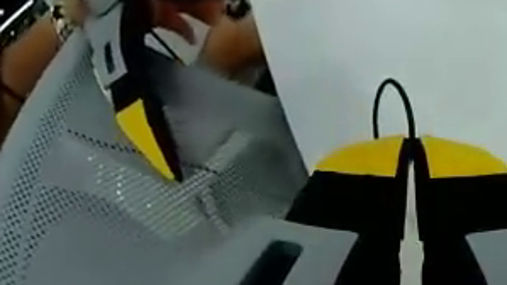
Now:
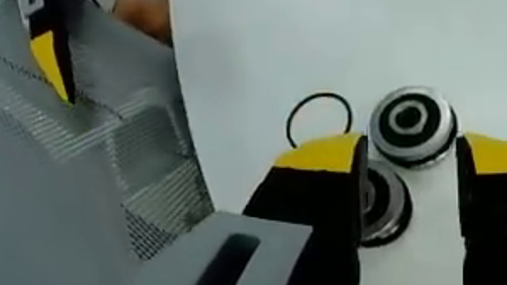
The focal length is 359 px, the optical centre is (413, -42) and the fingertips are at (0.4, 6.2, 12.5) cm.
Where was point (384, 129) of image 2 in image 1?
out of view
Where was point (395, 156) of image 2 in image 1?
out of view
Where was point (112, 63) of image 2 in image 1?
[213, 124]
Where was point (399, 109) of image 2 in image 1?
out of view
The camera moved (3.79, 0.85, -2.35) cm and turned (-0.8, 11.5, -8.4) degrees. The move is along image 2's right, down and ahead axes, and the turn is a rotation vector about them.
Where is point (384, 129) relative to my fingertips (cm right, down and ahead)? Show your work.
In image 1: out of view, so can't triangulate
Estimated depth ≈ 16.0 cm
Right of the camera ≈ -1.4 cm
Down from the camera ≈ 8.3 cm
From the fingertips = (right, down, depth) - fingertips = (-1.4, 8.3, 16.0) - (0.4, 6.2, 12.5) = (-1.8, 2.1, 3.5) cm
Would closing now pinch that exact spot? no
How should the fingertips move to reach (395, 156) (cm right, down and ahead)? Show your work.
In image 1: out of view, so can't triangulate
Estimated depth ≈ 14.9 cm
Right of the camera ≈ -0.8 cm
Down from the camera ≈ 9.3 cm
From the fingertips = (right, down, depth) - fingertips = (-0.8, 9.3, 14.9) - (0.4, 6.2, 12.5) = (-1.2, 3.1, 2.4) cm
Would closing now pinch that exact spot? no
